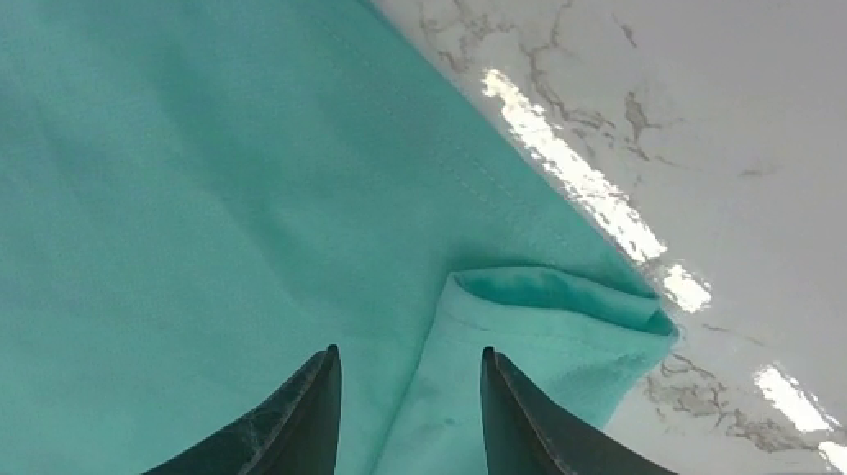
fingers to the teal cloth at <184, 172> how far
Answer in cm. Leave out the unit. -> 9.3
